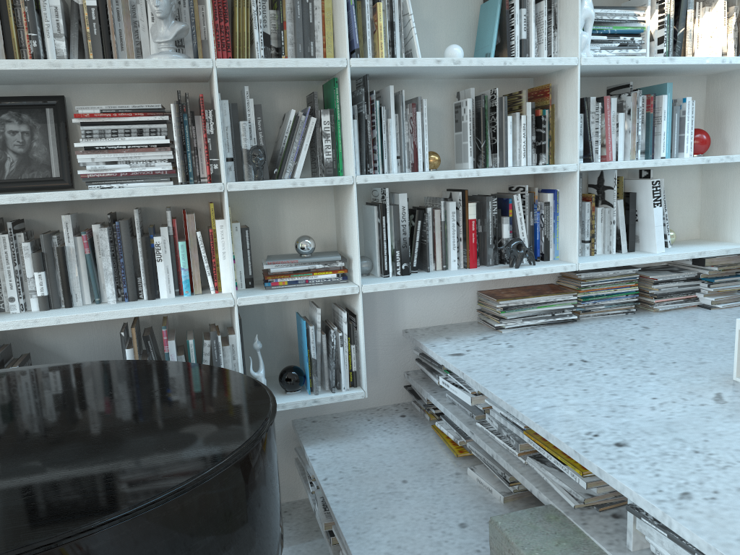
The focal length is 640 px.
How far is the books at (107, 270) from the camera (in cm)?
212.3
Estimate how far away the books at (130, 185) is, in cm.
211.1
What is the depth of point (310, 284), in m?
2.263
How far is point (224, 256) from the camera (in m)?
2.194
